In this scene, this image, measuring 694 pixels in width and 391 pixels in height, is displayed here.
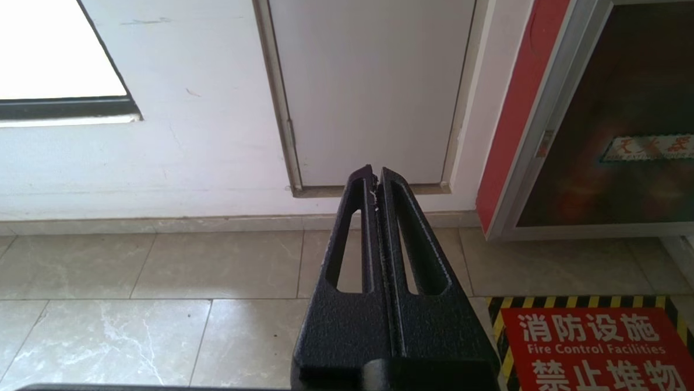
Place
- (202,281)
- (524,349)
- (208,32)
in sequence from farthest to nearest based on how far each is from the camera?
(202,281)
(524,349)
(208,32)

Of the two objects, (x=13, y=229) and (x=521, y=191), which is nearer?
(x=521, y=191)

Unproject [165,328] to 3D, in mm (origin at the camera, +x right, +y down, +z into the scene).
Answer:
(-601, 439, 1243)

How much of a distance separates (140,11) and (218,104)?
0.959ft

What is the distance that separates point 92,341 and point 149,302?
199 millimetres

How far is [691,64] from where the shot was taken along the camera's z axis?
0.801m

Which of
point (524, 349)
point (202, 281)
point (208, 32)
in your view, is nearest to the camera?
point (208, 32)

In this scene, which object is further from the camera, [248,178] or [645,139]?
[248,178]

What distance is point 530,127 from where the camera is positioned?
92.1 cm

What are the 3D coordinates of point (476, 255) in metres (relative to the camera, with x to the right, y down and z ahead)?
(0.470, 0.216, 1.374)

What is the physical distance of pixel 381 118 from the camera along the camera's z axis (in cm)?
116.1

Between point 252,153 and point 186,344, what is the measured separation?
2.137 ft

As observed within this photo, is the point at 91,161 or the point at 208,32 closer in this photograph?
the point at 208,32

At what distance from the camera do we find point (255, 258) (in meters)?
1.403

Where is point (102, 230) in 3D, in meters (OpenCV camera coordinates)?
(-0.980, 0.141, 1.496)

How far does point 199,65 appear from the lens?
1.004 metres

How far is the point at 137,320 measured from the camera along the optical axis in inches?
49.82

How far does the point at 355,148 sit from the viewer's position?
4.085 feet

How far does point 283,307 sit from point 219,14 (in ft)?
2.945

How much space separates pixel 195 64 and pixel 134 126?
0.319 metres

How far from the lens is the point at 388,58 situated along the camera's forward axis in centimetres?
102.0

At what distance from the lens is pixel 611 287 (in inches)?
49.88

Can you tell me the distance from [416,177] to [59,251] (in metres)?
1.413
